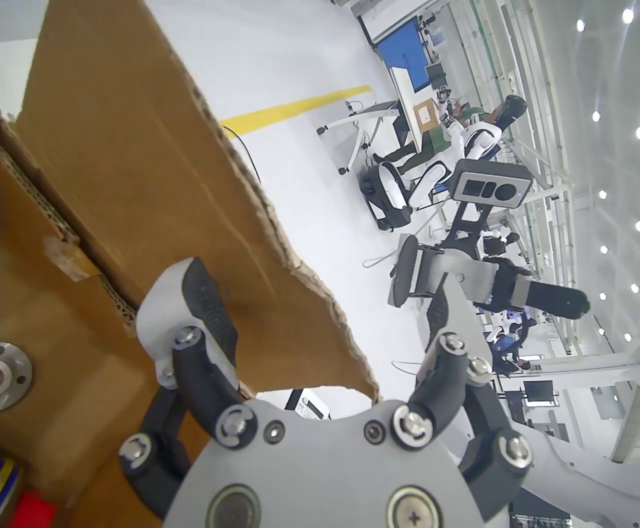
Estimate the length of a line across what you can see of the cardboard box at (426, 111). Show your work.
Physical size ≈ 23.0 cm
Edges: (423, 102), (432, 128)
Size in pixels = √((432 − 423)² + (128 − 102)²) = 28 px
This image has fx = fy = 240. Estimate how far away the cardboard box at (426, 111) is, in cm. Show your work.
Distance = focal length × physical size ÷ size in pixels = 240 × 23.0 ÷ 28 = 197.1 cm
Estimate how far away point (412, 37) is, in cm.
429.6
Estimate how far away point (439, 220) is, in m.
4.873
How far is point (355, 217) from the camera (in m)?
2.331
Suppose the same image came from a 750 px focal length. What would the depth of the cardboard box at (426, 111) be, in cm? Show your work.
Distance = focal length × physical size ÷ size in pixels = 750 × 23.0 ÷ 28 = 616.1 cm
